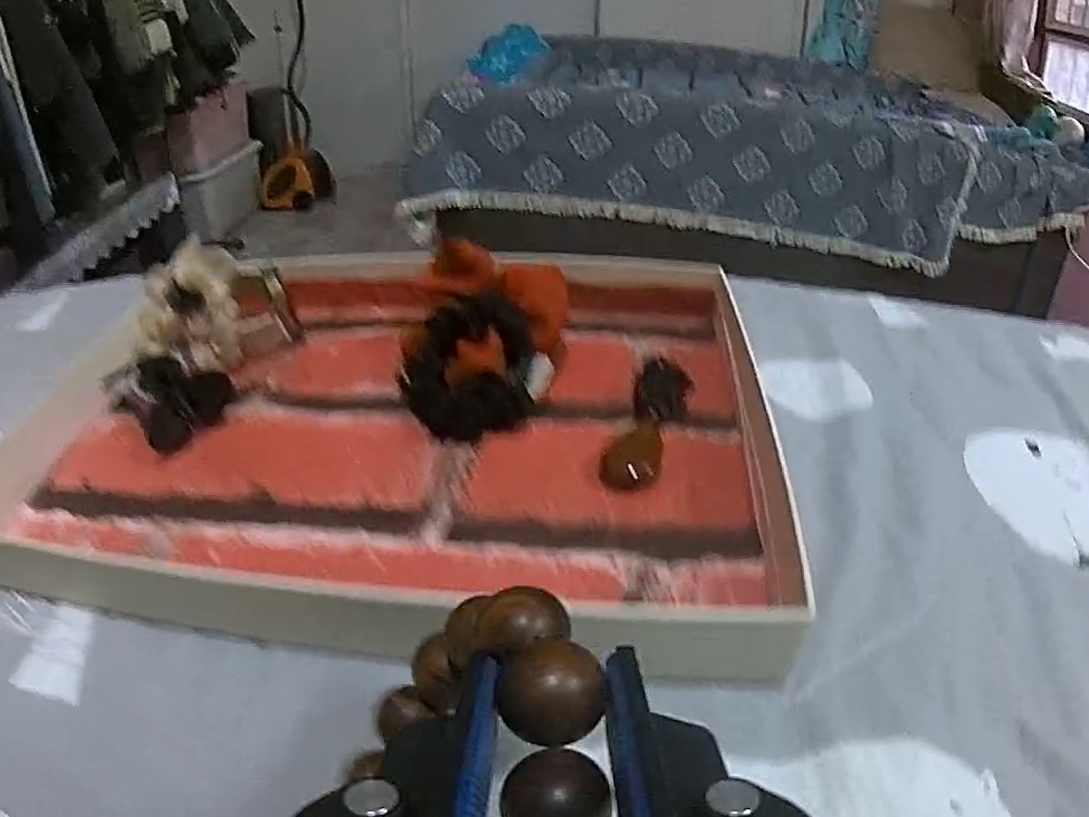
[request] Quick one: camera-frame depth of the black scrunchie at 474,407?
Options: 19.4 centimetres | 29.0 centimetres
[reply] 29.0 centimetres
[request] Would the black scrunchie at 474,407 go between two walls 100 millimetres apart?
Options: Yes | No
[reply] Yes
